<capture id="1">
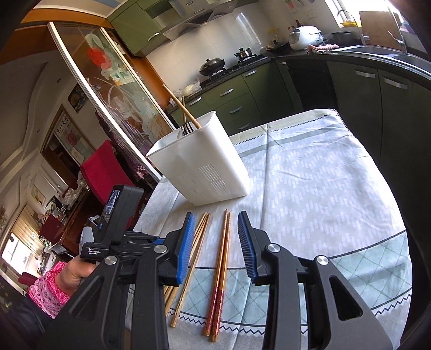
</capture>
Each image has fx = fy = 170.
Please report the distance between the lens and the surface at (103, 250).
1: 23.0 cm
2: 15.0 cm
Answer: 2
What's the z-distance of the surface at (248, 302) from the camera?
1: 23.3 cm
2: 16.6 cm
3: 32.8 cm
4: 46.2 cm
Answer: 2
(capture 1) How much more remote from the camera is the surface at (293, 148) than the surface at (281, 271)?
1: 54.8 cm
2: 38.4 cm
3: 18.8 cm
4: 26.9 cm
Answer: 4
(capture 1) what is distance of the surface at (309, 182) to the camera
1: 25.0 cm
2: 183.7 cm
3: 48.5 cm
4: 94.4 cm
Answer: 1
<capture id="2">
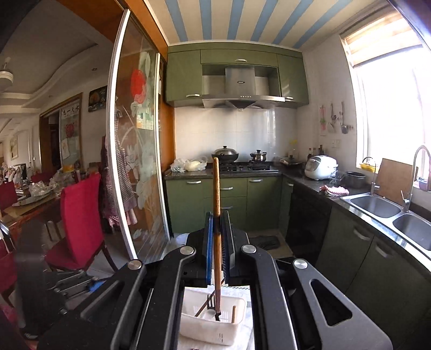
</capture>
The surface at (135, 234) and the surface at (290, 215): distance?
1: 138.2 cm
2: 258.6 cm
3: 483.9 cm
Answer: 1
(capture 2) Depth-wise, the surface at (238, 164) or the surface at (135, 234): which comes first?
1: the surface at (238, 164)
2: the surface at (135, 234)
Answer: 2
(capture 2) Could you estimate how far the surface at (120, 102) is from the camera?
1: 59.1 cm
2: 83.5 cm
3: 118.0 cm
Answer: 2
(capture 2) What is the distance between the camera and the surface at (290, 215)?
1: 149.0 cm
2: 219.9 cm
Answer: 1
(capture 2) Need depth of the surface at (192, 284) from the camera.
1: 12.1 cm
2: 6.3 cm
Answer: 2
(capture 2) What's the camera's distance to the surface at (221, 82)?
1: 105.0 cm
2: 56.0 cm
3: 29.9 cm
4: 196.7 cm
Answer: 4
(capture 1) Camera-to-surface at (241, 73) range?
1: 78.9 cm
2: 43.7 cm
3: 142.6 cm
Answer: 3
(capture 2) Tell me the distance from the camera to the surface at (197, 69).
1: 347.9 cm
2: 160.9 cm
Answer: 2
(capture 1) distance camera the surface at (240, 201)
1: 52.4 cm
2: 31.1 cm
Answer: 2
